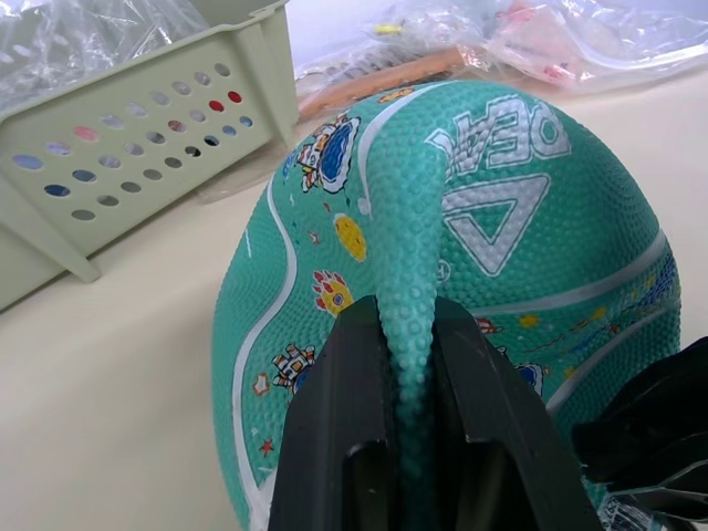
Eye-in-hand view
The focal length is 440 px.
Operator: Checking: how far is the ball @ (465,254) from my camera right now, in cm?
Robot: 10.5 cm
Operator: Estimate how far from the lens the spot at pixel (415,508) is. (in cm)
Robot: 6.4 cm
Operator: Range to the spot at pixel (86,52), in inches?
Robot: 14.2 in
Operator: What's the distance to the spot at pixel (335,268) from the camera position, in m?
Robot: 0.116 m
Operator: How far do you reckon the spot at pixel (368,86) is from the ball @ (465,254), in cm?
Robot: 41.8 cm
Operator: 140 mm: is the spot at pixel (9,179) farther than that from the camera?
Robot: yes
